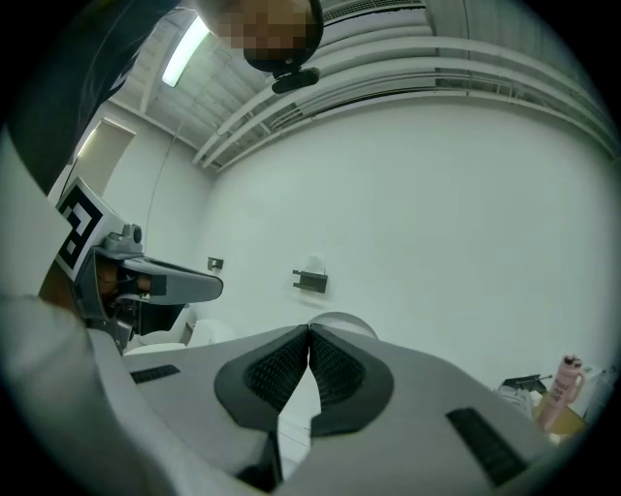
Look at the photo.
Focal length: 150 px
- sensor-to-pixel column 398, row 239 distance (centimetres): 63.5
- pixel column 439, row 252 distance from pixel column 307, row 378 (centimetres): 75.6
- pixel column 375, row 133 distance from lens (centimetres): 83.9
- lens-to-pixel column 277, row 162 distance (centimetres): 130.7
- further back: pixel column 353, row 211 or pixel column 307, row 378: pixel column 353, row 211
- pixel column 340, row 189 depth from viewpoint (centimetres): 86.9
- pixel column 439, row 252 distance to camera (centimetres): 52.7
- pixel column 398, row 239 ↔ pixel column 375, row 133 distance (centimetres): 82.8
